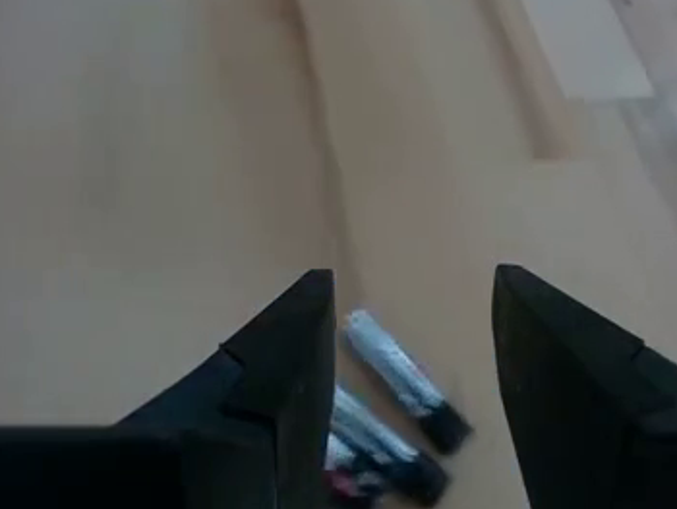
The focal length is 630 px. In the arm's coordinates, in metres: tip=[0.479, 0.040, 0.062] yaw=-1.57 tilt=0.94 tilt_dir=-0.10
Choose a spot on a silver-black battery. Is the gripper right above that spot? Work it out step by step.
Silver-black battery: at (420, 397)
Spot straight below the gripper: (346, 393)
Gap right in the picture ≈ 0.018 m
Gap up in the picture ≈ -0.001 m
Picture right, in the arm's axes = (cos(yaw), sin(yaw)) = (cos(-1.57), sin(-1.57)) = (0.001, -1.000)
Picture up, in the arm's axes = (-sin(yaw), cos(yaw)) = (1.000, 0.001)
Move = gap right × picture right + gap up × picture up = 0.018 × (0.001, -1.000) + (-0.001) × (1.000, 0.001) = (-0.001, -0.018) m
Goal = tip + move = (0.479, 0.040) + (-0.001, -0.018) = (0.478, 0.022) m
Distance to move = √((-0.001)² + (-0.018)²) = 0.018 m
Lined up (within 0.02 m)? 0.018 < 0.02, so yes
